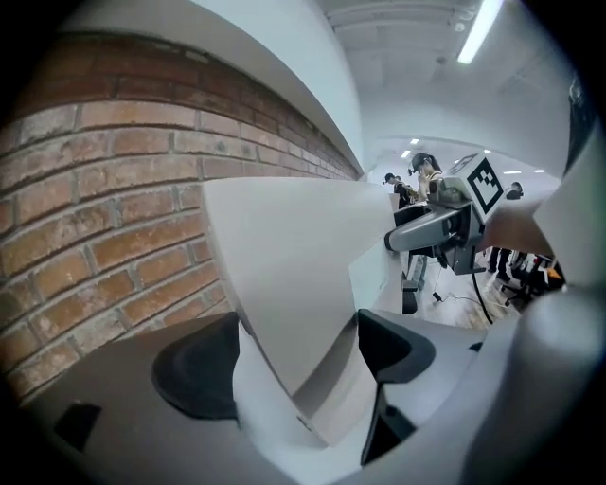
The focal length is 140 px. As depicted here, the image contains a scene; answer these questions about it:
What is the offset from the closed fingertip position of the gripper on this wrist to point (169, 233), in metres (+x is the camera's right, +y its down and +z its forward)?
(-0.257, -0.073, 0.108)

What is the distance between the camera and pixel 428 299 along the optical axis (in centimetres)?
122.5

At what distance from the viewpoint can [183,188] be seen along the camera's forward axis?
0.23 metres

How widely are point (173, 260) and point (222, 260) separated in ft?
0.94

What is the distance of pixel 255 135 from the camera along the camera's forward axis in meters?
0.36

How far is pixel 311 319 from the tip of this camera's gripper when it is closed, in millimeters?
45

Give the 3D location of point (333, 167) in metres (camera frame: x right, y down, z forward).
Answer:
(0.280, -0.620, 1.061)

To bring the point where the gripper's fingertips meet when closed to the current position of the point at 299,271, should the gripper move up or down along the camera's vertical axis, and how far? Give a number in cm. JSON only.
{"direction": "up", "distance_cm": 4.0}

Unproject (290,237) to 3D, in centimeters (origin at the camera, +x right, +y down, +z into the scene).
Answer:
(-0.4, -0.3, 6.6)

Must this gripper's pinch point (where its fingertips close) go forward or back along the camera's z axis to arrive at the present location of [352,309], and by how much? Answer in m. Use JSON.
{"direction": "back", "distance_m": 0.023}

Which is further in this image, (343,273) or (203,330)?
(343,273)

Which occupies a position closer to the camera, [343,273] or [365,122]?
[343,273]

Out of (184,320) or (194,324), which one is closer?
(194,324)

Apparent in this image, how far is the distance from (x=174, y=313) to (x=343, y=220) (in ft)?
1.18

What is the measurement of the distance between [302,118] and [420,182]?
1.28m

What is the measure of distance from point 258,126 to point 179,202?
338 millimetres

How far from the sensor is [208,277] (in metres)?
0.30

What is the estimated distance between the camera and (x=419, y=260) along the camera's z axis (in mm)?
1174

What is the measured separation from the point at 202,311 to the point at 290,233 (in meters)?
0.36

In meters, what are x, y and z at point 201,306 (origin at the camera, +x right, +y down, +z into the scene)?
(-0.232, 0.150, 0.284)

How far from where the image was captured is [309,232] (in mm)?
73

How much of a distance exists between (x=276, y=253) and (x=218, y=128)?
39.2 cm

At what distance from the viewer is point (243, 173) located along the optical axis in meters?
0.36

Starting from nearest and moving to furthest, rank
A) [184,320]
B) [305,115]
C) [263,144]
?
[184,320] < [263,144] < [305,115]

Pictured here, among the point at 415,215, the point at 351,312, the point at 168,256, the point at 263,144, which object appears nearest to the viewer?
the point at 351,312

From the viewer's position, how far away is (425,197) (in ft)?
3.38

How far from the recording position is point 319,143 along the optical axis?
2.536 ft
